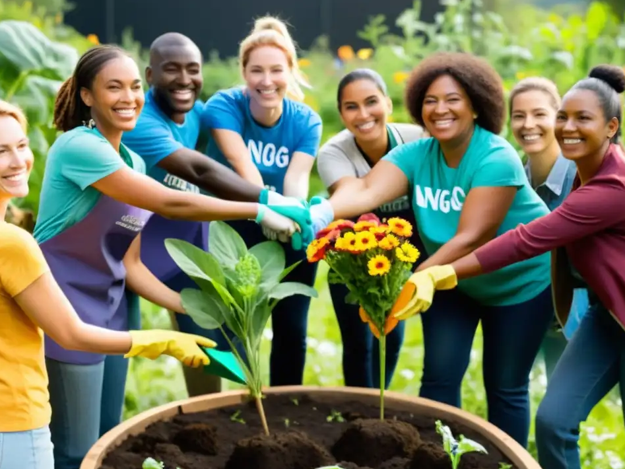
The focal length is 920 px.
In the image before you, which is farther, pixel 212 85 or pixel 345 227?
pixel 212 85

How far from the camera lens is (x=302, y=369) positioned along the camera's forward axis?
3.51m

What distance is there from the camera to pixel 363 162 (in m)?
3.26

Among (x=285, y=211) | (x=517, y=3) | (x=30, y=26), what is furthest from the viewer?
(x=517, y=3)

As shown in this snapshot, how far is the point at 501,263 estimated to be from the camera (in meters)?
2.59

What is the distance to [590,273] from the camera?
253 cm

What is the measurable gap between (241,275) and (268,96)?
79cm

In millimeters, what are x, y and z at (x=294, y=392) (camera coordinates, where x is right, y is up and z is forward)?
(-60, -508, 2973)

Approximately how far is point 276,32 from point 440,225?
0.96 meters

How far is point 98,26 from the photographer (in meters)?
8.41

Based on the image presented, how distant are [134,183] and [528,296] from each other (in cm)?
127

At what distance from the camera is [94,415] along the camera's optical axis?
102 inches

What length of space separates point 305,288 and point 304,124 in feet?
2.69

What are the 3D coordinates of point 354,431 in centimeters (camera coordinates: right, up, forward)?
(12, -55, 258)

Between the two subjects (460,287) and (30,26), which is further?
(30,26)

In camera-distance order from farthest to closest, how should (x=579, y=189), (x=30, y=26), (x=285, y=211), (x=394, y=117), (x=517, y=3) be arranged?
(x=517, y=3)
(x=394, y=117)
(x=30, y=26)
(x=285, y=211)
(x=579, y=189)

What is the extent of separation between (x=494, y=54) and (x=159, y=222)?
3.86 m

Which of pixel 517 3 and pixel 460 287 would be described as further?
pixel 517 3

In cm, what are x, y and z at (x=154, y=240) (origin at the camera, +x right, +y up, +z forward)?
(-54, -2, 316)

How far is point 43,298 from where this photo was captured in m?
1.94

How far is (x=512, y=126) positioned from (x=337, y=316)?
0.93 meters

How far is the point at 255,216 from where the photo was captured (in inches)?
112

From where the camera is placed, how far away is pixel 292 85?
3436mm
